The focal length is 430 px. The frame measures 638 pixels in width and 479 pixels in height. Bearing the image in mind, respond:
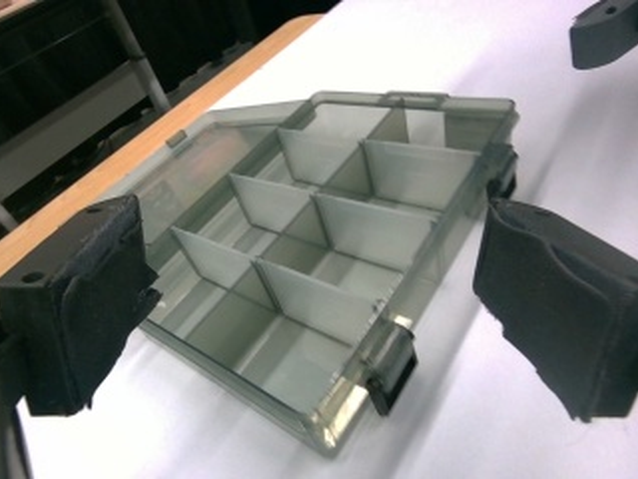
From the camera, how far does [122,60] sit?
5.509 ft

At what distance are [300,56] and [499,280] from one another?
0.443m

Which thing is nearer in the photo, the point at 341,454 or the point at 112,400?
the point at 341,454

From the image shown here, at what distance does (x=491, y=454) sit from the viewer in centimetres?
15.6

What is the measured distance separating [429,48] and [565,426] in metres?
0.349

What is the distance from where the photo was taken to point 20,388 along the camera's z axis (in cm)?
6.5

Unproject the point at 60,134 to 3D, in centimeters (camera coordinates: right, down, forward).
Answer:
(-95.1, -38.6, 150.9)

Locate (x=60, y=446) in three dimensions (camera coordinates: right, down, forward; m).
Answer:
(-0.122, 0.098, 0.194)

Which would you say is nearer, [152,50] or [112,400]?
[112,400]

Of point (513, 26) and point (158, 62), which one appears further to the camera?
point (158, 62)

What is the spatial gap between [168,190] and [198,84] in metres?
2.179

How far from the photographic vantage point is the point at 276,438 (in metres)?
0.176

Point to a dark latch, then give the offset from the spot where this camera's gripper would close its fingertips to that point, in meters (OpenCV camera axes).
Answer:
(393, 370), offset (0.027, 0.045, 0.047)

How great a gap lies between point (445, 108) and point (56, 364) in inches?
9.32

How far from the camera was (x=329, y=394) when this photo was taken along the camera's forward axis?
0.452 ft

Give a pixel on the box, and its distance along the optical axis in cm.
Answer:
(327, 248), 23.9 cm

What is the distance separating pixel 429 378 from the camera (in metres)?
0.181

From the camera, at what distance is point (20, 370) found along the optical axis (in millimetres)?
65

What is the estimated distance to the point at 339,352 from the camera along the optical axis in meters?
0.197
